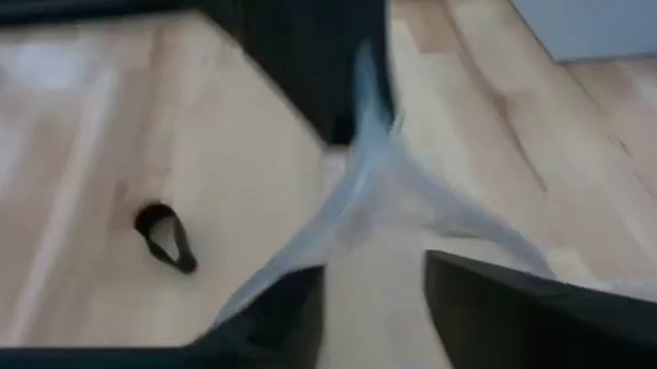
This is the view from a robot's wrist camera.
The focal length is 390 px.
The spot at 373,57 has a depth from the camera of 65 millimeters.
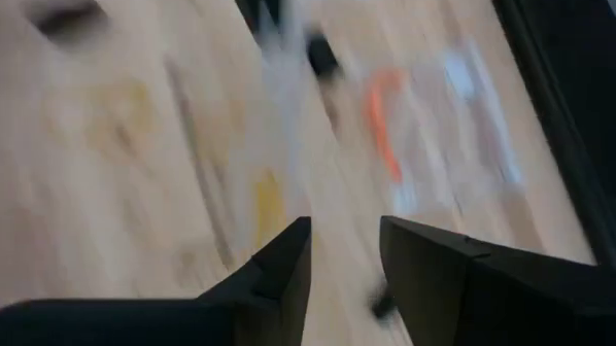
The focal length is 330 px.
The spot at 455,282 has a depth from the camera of 69 millimeters.
